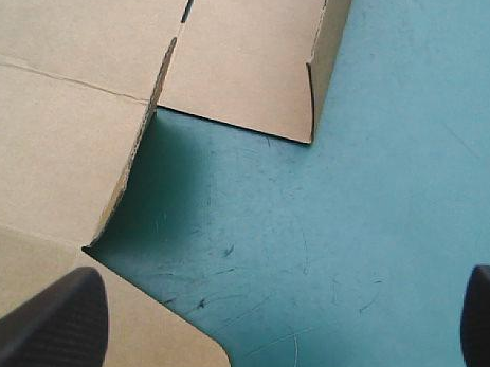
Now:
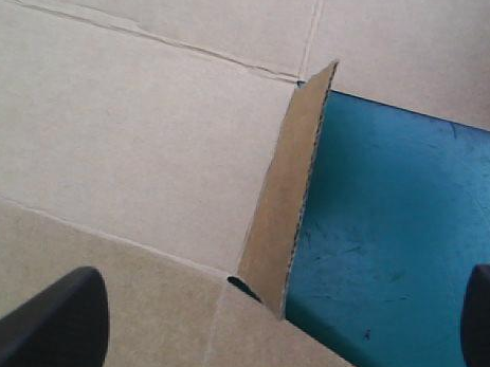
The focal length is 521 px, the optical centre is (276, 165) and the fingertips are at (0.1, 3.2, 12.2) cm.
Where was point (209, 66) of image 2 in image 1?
[83, 93]
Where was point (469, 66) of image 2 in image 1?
[275, 96]
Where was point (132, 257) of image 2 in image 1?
out of view
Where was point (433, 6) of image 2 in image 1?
[251, 58]
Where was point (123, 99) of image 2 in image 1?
[5, 114]
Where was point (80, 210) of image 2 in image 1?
out of view
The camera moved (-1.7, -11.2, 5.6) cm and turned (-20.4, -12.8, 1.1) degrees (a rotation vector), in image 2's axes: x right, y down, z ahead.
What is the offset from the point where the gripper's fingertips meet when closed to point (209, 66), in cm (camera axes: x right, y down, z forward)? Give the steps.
Match in image 1: (83, 93)
Lens distortion: small
With the camera's turn undone = (83, 93) rotated by (20.4, 12.8, -1.1) degrees = (190, -102)
Shift in y = -102 - 66 = -168 px
Pixels from centre = -102 - 165 = -267 px
Depth = (focal length * move down - pixels from centre * move ahead) / shift = (521 * (-11.2) - (-267) * 5.6) / (-168) = (-5835.2 - (-1495.2)) / (-168) = -4340 / (-168) = 25.8 cm
Right of the camera = (x - centre x) * depth / focal length = (209 - 276) * 25.8 / 521 = -3.3 cm
Down from the camera = (y - centre y) * depth / focal length = (66 - 165) * 25.8 / 521 = -4.9 cm
From the fingertips = (right, down, depth) - fingertips = (-3.3, -4.9, 25.8) - (0.1, 3.2, 12.2) = (-3.4, -8.1, 13.6) cm
Is that point where the fingertips would close? no
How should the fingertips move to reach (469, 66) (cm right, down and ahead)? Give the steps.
Match in image 1: (275, 96)
Lens distortion: small
With the camera's turn undone = (275, 96) rotated by (20.4, 12.8, -1.1) degrees = (398, -118)
Shift in y = -118 - 66 = -184 px
Pixels from centre = -118 - 165 = -283 px
Depth = (focal length * move down - pixels from centre * move ahead) / shift = (521 * (-11.2) - (-283) * 5.6) / (-184) = (-5835.2 - (-1584.8)) / (-184) = -4250.4 / (-184) = 23.1 cm
Right of the camera = (x - centre x) * depth / focal length = (469 - 276) * 23.1 / 521 = 8.6 cm
Down from the camera = (y - centre y) * depth / focal length = (66 - 165) * 23.1 / 521 = -4.4 cm
From the fingertips = (right, down, depth) - fingertips = (8.6, -4.4, 23.1) - (0.1, 3.2, 12.2) = (8.5, -7.6, 10.9) cm
Is that point where the fingertips would close? no
